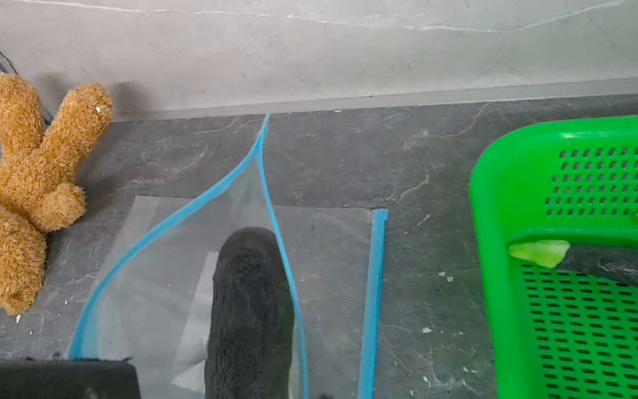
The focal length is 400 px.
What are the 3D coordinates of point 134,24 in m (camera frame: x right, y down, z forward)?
(-0.257, -0.229, 0.508)

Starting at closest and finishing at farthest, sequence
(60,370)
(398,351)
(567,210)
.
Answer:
(60,370) → (398,351) → (567,210)

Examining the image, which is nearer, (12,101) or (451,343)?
(451,343)

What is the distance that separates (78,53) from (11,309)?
0.37 metres

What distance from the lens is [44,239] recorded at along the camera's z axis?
1.517 ft

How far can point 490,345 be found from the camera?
0.38 metres

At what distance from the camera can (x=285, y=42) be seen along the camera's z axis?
51.7cm

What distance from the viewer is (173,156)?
54.4 centimetres

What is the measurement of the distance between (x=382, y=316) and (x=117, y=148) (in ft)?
1.46

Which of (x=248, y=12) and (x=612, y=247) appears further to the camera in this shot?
(x=248, y=12)

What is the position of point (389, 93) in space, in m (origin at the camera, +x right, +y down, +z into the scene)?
(0.085, -0.132, 0.570)

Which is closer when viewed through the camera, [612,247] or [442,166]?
[612,247]

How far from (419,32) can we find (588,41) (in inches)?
6.30

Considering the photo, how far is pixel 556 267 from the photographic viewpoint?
0.40 metres

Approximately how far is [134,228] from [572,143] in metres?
0.45

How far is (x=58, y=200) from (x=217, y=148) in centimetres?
22.1

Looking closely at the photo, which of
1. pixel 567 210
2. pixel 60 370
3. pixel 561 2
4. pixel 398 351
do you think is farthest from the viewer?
pixel 561 2

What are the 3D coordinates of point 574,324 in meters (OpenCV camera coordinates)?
(0.191, 0.091, 0.380)

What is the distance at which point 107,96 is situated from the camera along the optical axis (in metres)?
0.50

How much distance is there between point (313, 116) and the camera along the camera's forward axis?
548mm

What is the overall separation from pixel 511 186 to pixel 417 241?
9.7cm

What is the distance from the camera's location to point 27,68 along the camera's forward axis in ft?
1.94

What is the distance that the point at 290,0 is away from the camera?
472 millimetres
